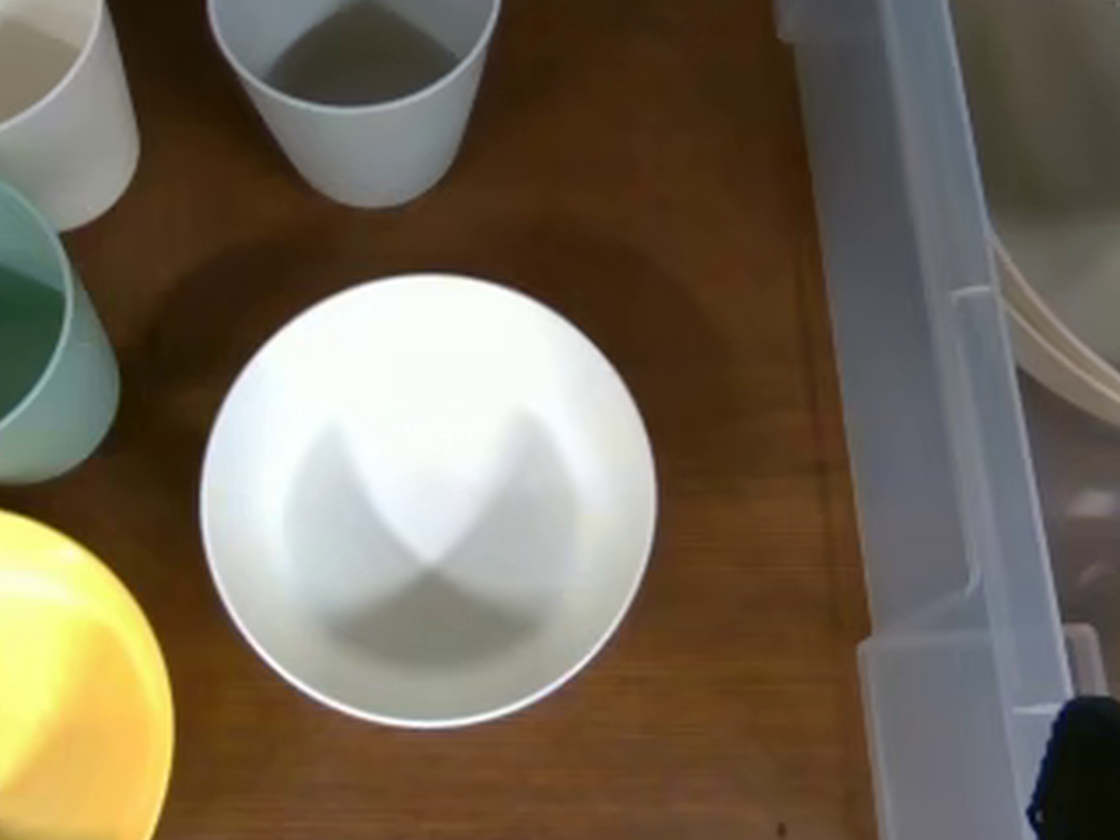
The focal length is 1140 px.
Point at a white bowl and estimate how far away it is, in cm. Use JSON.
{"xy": [425, 460], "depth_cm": 34.8}
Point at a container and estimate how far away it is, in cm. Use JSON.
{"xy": [1086, 551], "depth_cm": 34.9}
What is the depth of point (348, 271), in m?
0.366
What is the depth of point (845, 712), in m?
0.333
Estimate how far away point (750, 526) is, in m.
0.347
